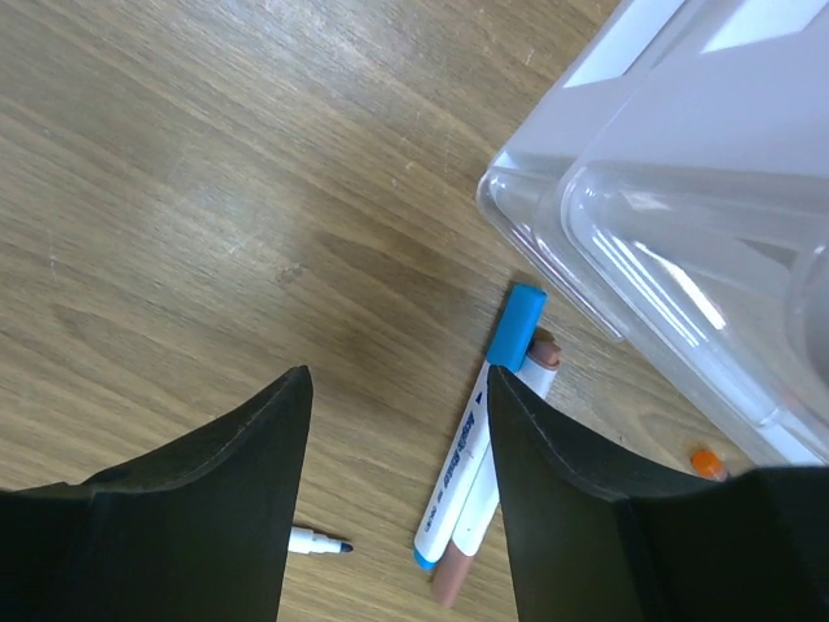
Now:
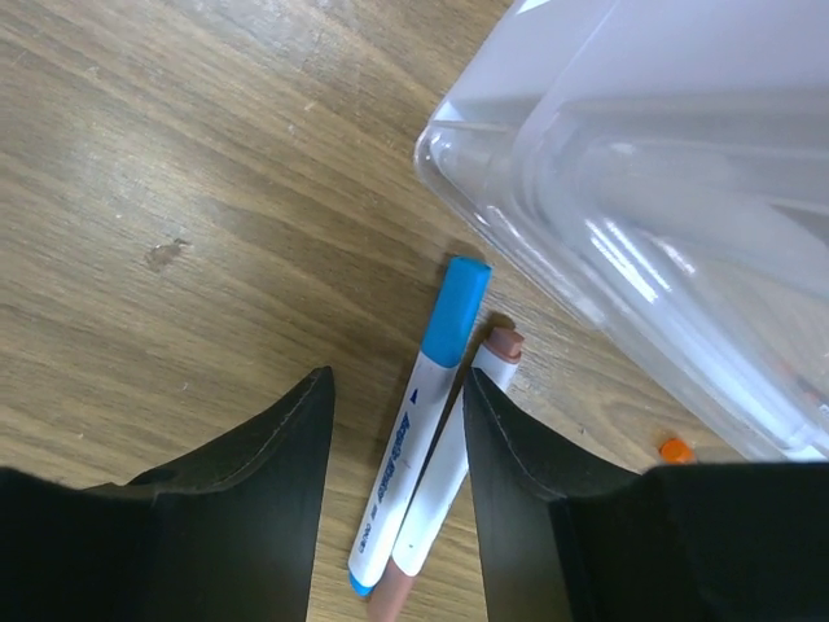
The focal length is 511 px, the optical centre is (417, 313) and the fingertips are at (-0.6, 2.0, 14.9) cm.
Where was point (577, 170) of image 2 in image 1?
[602, 211]
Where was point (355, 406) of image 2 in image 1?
[429, 404]
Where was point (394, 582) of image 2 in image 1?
[454, 562]
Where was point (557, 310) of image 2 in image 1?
[597, 329]
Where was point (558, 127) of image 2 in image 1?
[587, 177]
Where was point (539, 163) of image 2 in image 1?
[572, 203]
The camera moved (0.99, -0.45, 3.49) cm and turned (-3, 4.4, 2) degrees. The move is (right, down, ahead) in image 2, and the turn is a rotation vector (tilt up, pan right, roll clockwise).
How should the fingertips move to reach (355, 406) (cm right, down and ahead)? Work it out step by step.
Same point in image 1: (429, 404)
Lens distortion: small
Without the rotation = (429, 404) rotated by (3, -4.4, -2) degrees = (392, 377)
Shift in x = 392 − 355 = 37 px
Pixels from centre = 392 − 417 = -25 px
Depth = (focal length × move right − pixels from centre × move ahead) ÷ shift = (511 × 0.99 − (-25) × 3.49) ÷ 37 = (505.89 − (-87.25)) ÷ 37 = 593.14 ÷ 37 = 16.0 cm
Right of the camera = (x − centre x) × depth ÷ focal length = (355 − 417) × 16.0 ÷ 511 = -1.9 cm
Down from the camera = (y − centre y) × depth ÷ focal length = (406 − 313) × 16.0 ÷ 511 = 2.9 cm
From the fingertips = (right, down, depth) − fingertips = (-1.9, 2.9, 16.0) − (-0.6, 2.0, 14.9) = (-1.3, 0.9, 1.1) cm
Would the fingertips close on that exact spot? maybe
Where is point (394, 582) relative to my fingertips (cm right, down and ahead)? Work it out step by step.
Same point in image 1: (454, 562)
Lens distortion: small
Without the rotation = (454, 562) rotated by (3, -4.4, -2) degrees = (422, 528)
Shift in y = 528 − 582 = -54 px
Pixels from centre = 528 − 313 = 215 px
Depth = (focal length × move down − pixels from centre × move ahead) ÷ shift = (511 × (-0.45) − 215 × 3.49) ÷ (-54) = (-229.95 − 750.35) ÷ (-54) = -980.3 ÷ (-54) = 18.2 cm
Right of the camera = (x − centre x) × depth ÷ focal length = (394 − 417) × 18.2 ÷ 511 = -0.8 cm
Down from the camera = (y − centre y) × depth ÷ focal length = (582 − 313) × 18.2 ÷ 511 = 9.6 cm
From the fingertips = (right, down, depth) − fingertips = (-0.8, 9.6, 18.2) − (-0.6, 2.0, 14.9) = (-0.2, 7.6, 3.3) cm
Would the fingertips close on that exact spot? no
